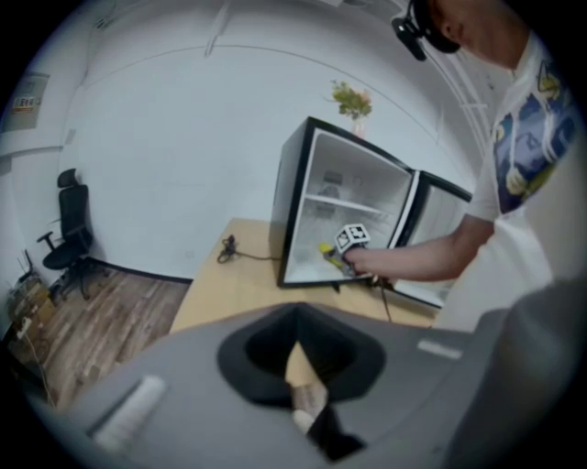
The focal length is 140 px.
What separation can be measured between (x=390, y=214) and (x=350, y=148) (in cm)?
29.0

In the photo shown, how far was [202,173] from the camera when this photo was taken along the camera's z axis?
826 mm

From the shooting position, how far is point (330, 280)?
0.458 m

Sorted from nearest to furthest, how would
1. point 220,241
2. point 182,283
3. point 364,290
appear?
point 364,290 < point 220,241 < point 182,283

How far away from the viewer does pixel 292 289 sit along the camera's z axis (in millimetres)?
450

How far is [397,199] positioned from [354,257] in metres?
0.271

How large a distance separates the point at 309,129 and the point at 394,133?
142.5 centimetres

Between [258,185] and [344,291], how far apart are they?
34.24 inches

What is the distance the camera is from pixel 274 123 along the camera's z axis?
0.802m

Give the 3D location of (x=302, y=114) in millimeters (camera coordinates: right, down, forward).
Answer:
(53, -878, 809)

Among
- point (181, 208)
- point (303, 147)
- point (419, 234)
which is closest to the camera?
point (303, 147)

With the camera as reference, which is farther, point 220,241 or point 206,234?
point 206,234

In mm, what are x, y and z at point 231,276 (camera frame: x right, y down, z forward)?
(-220, 144, 446)

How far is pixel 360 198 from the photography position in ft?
1.918

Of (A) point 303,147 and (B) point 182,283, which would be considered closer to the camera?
(A) point 303,147

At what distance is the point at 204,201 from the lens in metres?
0.905

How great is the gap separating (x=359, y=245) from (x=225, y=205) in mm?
937

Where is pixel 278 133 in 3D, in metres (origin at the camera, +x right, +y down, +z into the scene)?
(-0.116, -0.715, 0.836)

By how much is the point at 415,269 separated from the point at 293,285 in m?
0.346

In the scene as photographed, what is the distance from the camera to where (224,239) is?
604mm

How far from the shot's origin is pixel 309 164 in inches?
11.36

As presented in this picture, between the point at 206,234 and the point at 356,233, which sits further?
the point at 206,234

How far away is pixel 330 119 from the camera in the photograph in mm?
860
